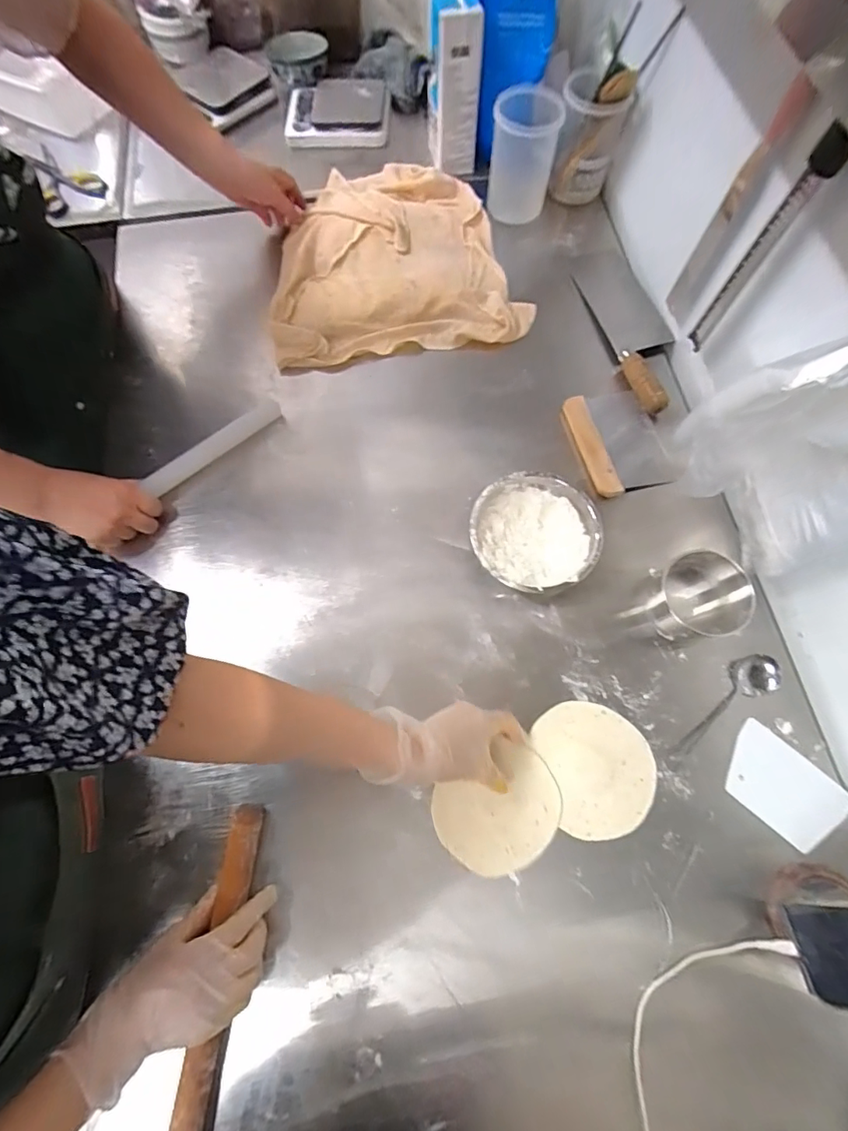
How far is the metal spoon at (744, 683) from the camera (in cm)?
52.1
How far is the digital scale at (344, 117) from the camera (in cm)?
85.5
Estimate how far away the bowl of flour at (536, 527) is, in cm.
57.5
